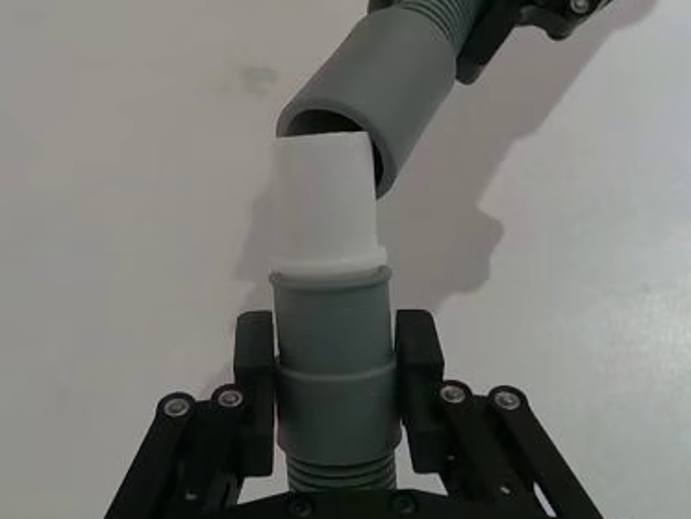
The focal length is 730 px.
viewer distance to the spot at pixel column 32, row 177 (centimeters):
31.5
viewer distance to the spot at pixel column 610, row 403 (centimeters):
25.5
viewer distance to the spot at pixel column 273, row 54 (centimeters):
33.6
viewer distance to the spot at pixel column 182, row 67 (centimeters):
33.7
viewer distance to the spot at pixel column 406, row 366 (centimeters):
15.3
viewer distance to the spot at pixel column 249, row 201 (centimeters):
30.2
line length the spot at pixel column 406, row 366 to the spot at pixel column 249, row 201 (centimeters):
16.4
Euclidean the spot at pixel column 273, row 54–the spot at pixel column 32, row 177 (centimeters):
12.2
